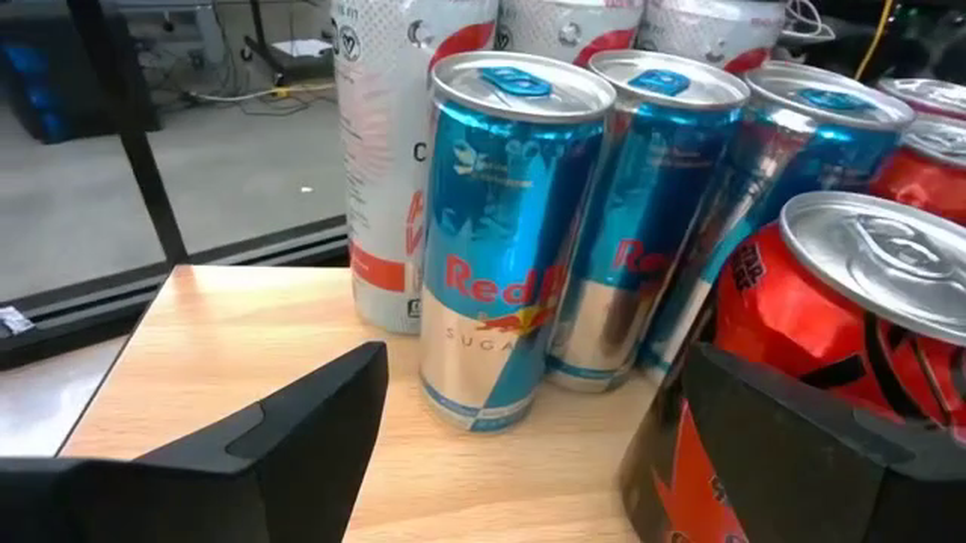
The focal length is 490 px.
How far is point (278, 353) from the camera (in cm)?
22.3
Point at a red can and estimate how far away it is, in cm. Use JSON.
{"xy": [842, 281], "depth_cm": 9.7}
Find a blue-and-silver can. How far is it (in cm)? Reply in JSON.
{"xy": [524, 104], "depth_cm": 12.6}
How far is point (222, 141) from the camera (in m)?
2.120
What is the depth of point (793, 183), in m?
0.158
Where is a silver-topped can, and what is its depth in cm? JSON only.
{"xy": [933, 97], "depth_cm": 22.5}
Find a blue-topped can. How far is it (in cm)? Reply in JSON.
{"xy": [817, 141], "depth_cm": 14.9}
